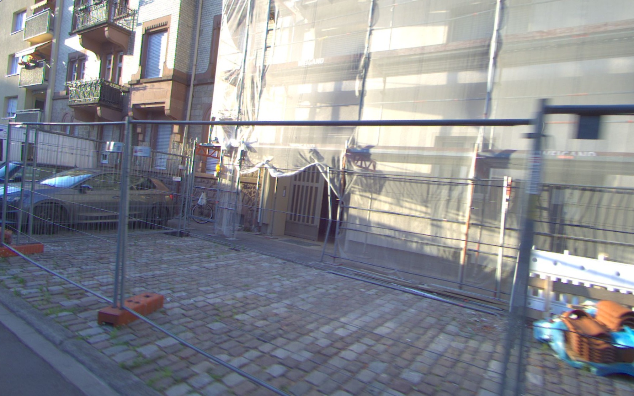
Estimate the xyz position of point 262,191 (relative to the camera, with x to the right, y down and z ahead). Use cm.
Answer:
(-170, -18, 1105)

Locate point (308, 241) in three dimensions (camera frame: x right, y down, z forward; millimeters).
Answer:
(-240, 1259, 10461)

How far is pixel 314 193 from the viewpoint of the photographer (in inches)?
431

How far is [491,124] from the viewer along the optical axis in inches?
68.8

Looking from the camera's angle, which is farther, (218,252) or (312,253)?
(312,253)

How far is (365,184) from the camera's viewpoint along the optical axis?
29.8ft

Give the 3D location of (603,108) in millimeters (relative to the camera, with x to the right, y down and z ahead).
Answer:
(1129, -336, 1358)

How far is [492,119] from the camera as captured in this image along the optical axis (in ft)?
5.75

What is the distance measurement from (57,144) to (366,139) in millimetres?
10711

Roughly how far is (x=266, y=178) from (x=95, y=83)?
10.4 meters

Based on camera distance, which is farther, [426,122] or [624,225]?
[624,225]

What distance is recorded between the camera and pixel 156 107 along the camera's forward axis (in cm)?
1402

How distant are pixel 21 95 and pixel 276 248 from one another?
23893 mm

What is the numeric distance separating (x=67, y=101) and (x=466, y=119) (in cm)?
2314

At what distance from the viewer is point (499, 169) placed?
24.1 feet

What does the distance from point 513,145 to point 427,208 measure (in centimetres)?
219

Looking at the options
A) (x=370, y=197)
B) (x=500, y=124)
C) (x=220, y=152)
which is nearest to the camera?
(x=500, y=124)

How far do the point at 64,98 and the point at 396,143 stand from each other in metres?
19.6

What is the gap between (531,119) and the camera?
1653mm

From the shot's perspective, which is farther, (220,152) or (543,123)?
(220,152)

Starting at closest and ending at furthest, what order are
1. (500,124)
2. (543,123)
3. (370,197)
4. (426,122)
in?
(543,123)
(500,124)
(426,122)
(370,197)

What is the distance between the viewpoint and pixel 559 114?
1.44m

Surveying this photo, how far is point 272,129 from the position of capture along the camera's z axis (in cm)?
1086
